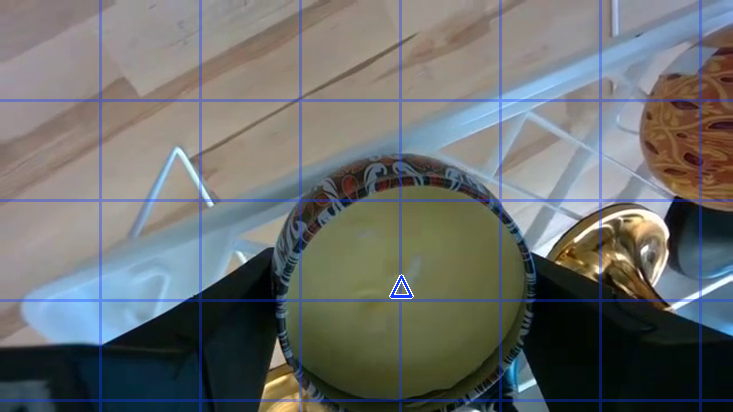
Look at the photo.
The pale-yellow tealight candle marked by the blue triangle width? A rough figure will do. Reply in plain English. The pale-yellow tealight candle marked by the blue triangle is approximately 53 millimetres in width.
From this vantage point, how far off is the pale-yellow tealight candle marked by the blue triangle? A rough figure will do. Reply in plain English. The camera's distance to the pale-yellow tealight candle marked by the blue triangle comes out to 85 millimetres.
